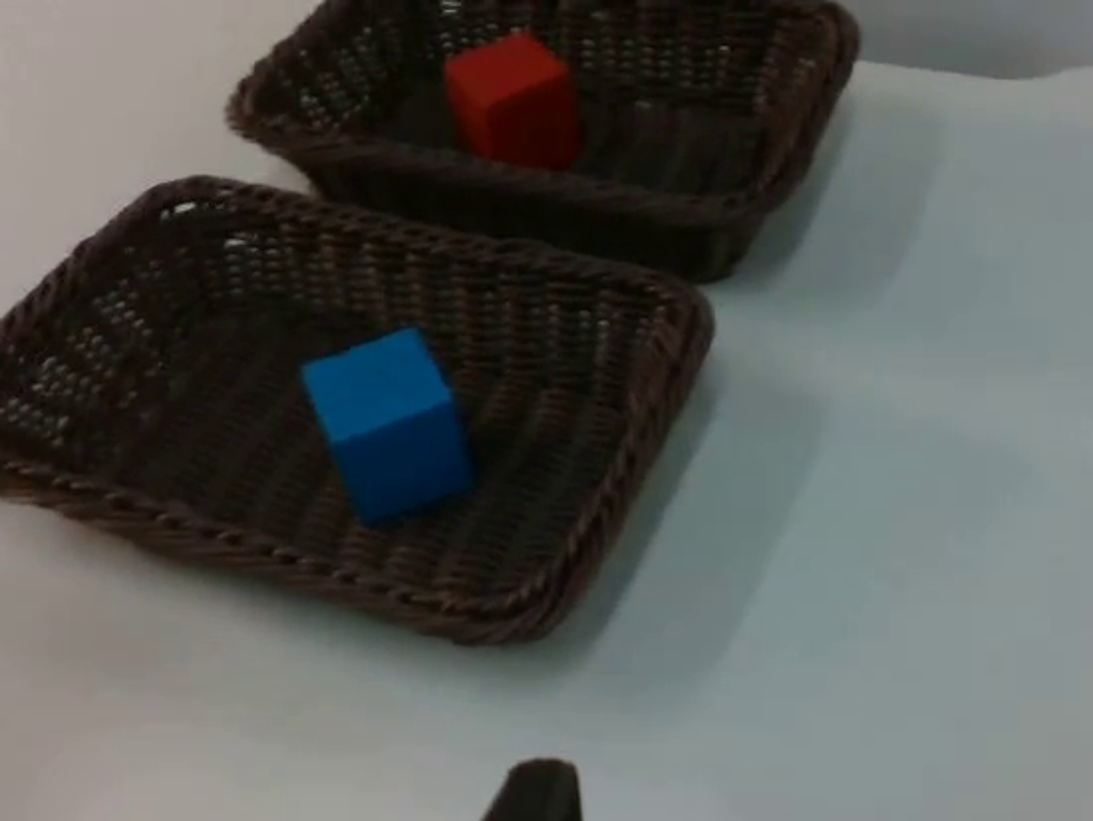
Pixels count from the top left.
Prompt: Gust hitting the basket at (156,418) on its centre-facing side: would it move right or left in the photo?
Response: left

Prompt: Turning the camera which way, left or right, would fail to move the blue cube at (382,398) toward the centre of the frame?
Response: right

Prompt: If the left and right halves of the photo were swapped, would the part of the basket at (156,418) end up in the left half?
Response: no

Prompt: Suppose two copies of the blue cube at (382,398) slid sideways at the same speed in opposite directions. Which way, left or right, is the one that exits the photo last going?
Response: right

